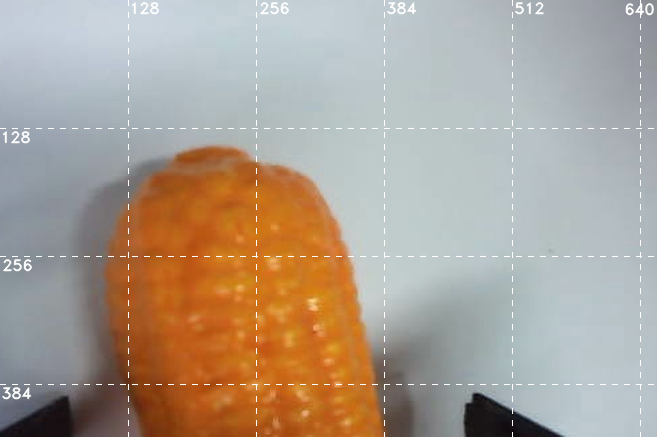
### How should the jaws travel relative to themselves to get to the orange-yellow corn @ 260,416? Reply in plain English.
0.2 centimeters left, 1.6 centimeters up and 2.5 centimeters back, relative to the hand.

